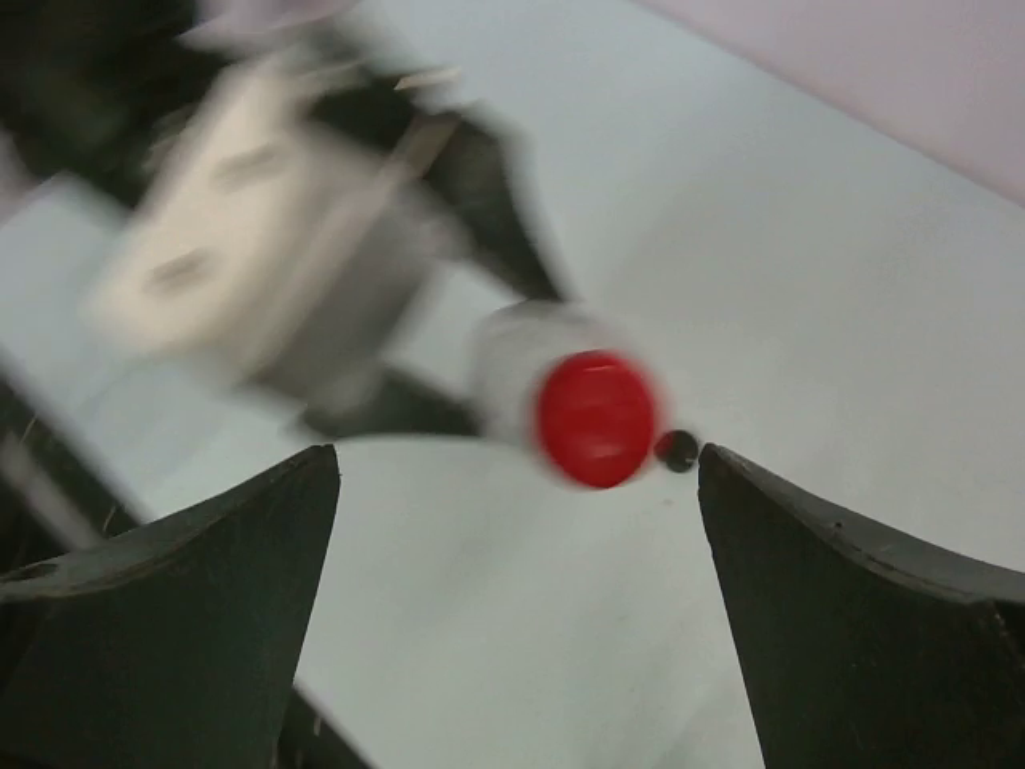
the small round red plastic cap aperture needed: 30 millimetres
